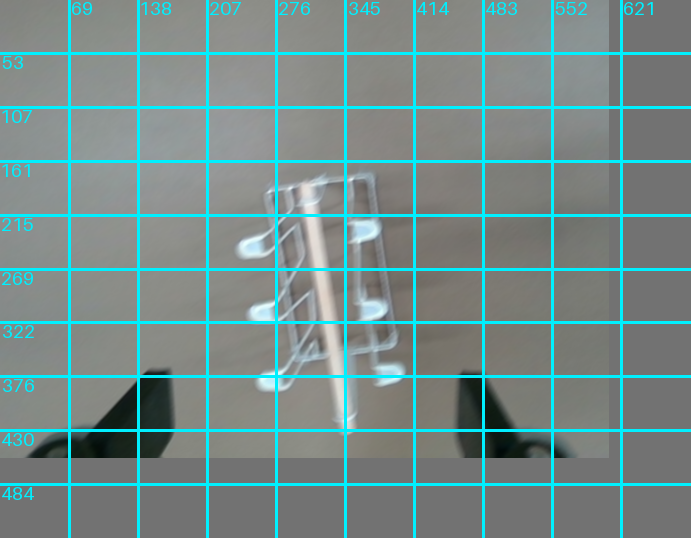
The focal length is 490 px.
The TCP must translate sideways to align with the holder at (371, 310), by 4 cm right.
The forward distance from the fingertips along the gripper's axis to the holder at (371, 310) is 30 cm.
